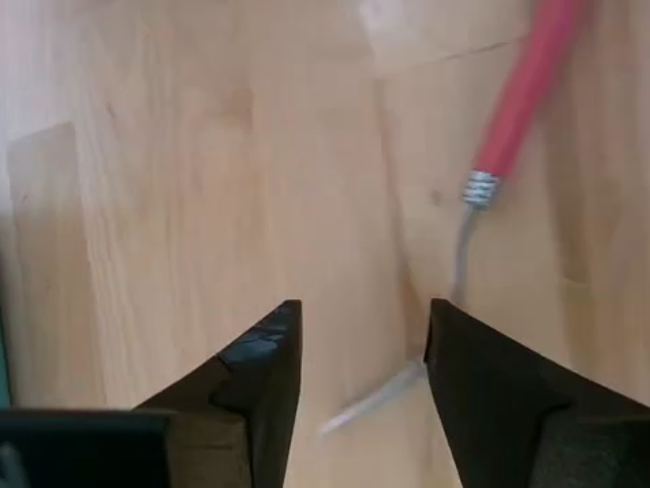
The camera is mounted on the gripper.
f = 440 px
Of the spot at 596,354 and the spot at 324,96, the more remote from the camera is the spot at 324,96.
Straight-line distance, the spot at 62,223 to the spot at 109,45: 0.082 metres.
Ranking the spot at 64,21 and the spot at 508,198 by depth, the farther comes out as the spot at 64,21.
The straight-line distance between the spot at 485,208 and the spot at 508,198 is 0.007 metres.
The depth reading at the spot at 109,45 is 0.189 metres.
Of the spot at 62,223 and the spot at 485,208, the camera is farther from the spot at 62,223.
